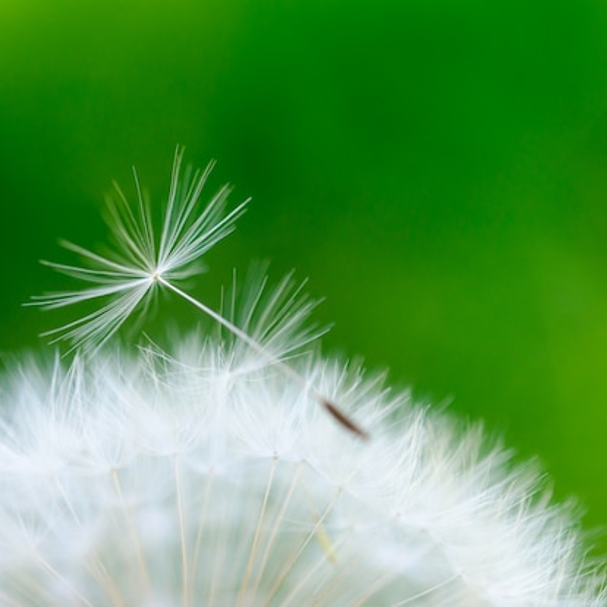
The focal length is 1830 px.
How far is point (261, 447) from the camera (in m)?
0.085
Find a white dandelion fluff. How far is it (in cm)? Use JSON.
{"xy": [188, 493], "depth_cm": 8.5}
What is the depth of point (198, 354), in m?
0.087
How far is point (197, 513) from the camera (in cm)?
8.5
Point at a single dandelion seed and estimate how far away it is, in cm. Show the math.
Location: (159, 269)
Edge pixels: (62, 242), (367, 436)
Span in pixels = sqrt((367 - 62)^2 + (436 - 242)^2) = 361 px
Real span ≈ 1.8 cm
Depth = focal length * real span / span in pixels = 1830 * 1.8 / 361 = 9.1 cm
